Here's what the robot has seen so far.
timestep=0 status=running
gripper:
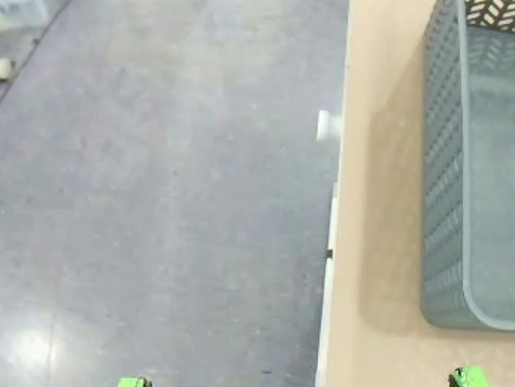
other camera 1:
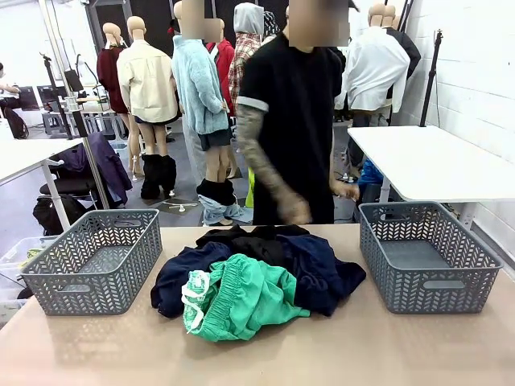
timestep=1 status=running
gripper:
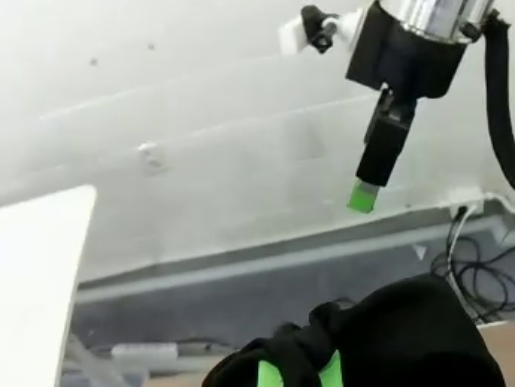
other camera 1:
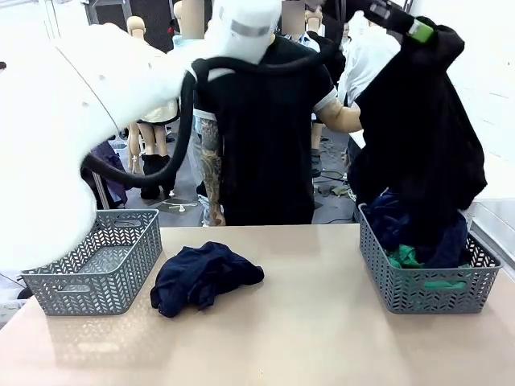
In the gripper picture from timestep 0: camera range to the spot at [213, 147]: 139 cm
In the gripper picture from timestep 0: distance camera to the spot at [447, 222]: 34 cm
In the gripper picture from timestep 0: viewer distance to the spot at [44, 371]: 122 cm
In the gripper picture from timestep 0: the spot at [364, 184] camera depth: 43 cm
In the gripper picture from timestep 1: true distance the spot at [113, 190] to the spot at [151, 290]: 49 cm
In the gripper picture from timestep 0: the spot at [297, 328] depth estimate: 124 cm
